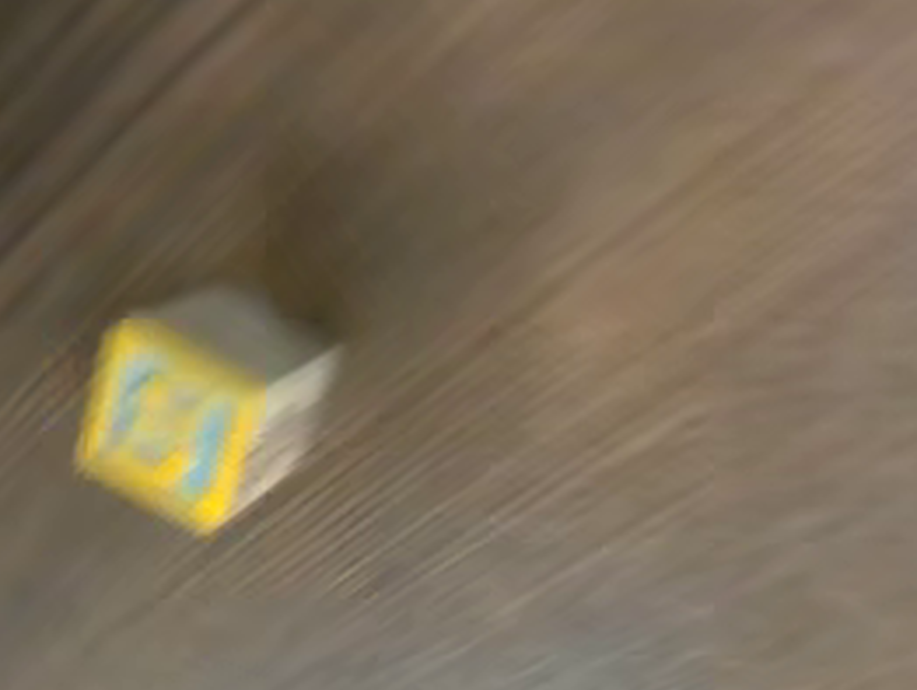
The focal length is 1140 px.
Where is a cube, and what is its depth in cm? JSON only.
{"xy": [215, 376], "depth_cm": 19.9}
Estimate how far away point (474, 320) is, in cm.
21.2
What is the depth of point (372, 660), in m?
0.249
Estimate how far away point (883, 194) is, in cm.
18.2
